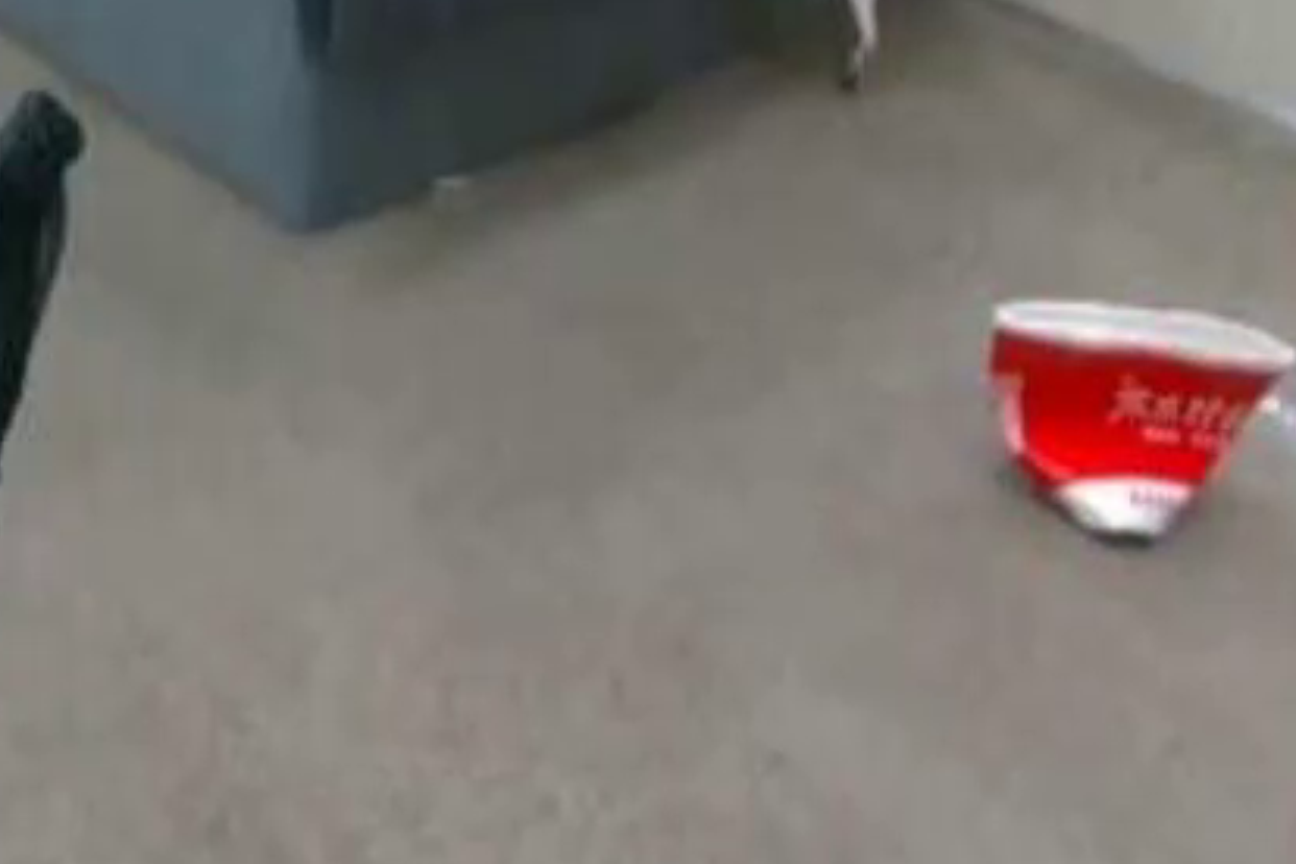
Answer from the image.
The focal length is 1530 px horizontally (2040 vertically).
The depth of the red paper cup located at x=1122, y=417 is 76.9 centimeters.
